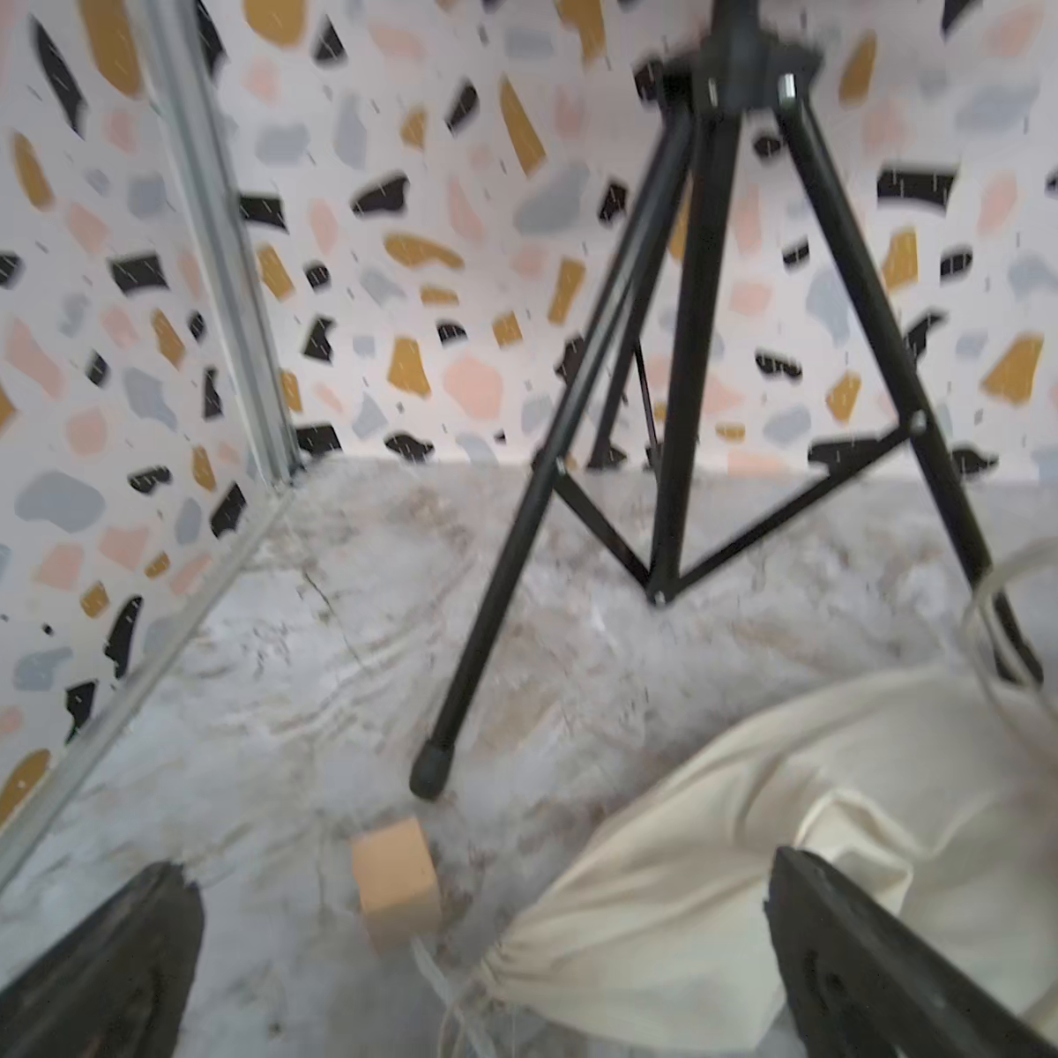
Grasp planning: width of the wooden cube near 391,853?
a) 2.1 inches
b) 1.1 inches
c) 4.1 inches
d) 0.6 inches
b) 1.1 inches
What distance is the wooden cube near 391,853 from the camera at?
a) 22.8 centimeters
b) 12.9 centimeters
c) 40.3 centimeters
a) 22.8 centimeters
